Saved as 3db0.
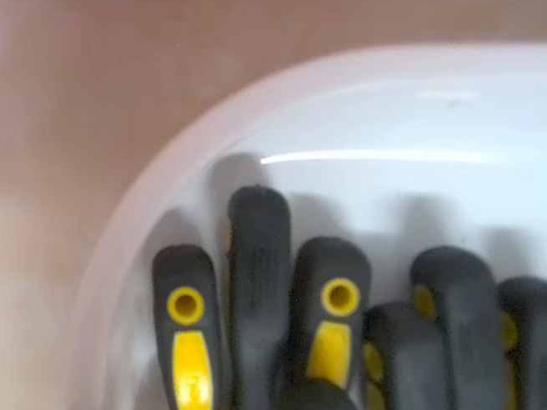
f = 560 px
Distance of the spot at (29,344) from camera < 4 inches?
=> nope
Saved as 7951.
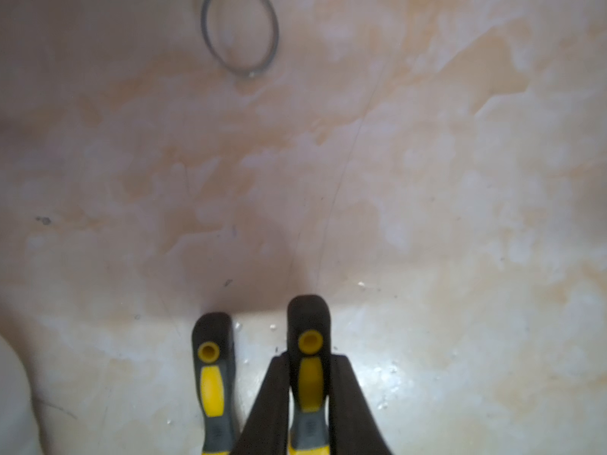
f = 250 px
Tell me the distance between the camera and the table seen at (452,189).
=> 4.7 inches
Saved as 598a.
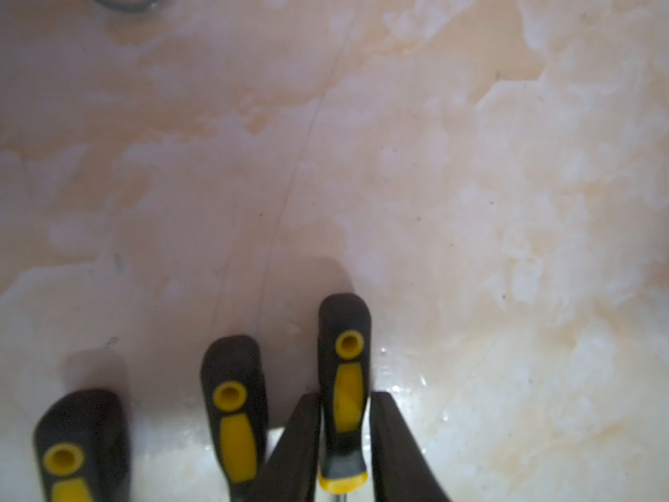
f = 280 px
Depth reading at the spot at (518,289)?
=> 4.2 inches
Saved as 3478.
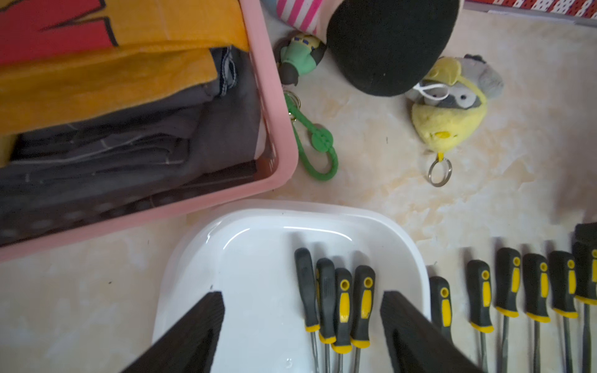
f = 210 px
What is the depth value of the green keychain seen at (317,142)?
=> 8.0 inches
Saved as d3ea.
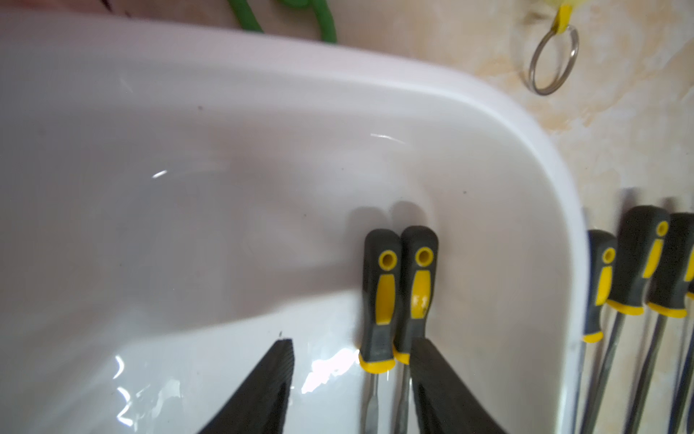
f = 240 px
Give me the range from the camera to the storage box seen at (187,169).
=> 3.9 inches
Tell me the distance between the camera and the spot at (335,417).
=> 4.9 inches
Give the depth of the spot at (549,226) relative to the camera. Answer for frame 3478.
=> 9.4 inches
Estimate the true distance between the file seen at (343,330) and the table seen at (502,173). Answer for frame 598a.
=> 3.0 inches
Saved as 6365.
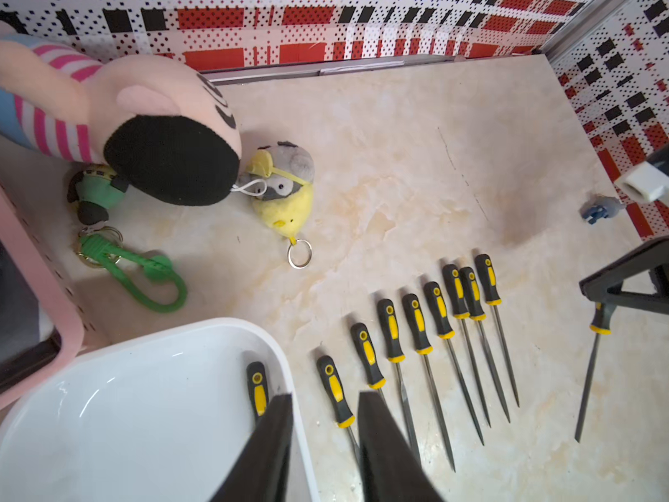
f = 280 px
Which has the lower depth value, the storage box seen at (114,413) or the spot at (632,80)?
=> the storage box seen at (114,413)
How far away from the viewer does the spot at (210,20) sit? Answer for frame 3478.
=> 4.5 inches
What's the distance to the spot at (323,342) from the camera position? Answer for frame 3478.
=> 6.9 inches
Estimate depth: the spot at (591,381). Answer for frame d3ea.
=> 6.4 inches
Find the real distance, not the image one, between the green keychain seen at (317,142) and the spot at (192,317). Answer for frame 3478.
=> 6.4 inches
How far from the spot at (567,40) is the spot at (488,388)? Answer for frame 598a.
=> 4.9 inches
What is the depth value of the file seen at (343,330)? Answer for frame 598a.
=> 3.1 inches
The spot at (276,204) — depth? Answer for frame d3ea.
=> 4.3 inches
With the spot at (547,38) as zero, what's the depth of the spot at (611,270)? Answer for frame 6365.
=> -11.0 inches
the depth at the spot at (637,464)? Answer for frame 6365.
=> 16.0 inches
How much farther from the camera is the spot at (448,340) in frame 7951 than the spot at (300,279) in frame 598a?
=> 1.4 inches
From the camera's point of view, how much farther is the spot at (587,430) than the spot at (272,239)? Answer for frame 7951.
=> 1.0 inches
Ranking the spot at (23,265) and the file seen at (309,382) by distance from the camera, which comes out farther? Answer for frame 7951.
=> the spot at (23,265)
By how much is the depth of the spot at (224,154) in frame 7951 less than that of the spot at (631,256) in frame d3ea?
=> 1.4 inches
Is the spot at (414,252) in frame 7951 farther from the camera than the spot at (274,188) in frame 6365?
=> nope
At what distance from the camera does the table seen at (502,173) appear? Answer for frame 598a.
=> 3.9 inches
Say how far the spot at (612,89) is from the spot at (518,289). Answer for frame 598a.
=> 3.1 inches
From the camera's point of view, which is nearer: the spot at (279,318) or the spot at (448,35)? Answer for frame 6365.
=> the spot at (279,318)
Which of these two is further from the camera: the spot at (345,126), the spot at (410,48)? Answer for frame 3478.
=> the spot at (345,126)
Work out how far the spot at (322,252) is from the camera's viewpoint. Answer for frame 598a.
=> 3.6 inches
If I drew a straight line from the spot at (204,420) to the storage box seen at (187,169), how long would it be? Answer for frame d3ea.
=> 4.2 inches
